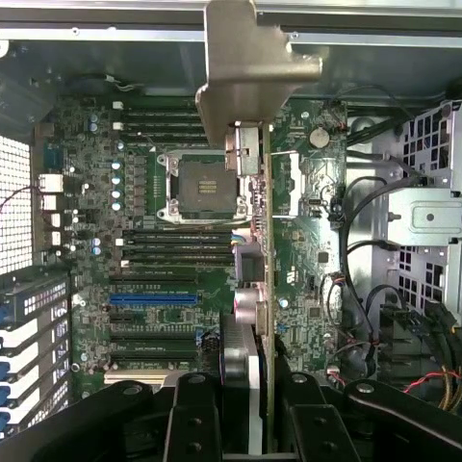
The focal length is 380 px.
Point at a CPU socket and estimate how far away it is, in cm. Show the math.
Position in the image: (205, 192)
Endpoints: (204, 150), (204, 223)
Size in the image = 223 - 150 = 73 px
Real size ≈ 7.4 cm
Depth = focal length * real size / size in the image = 380 * 7.4 / 73 = 38.5 cm
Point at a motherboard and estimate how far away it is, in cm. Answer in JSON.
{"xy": [156, 217], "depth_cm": 38.9}
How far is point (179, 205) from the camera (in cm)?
38.6
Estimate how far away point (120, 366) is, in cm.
39.8
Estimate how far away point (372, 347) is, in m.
0.37
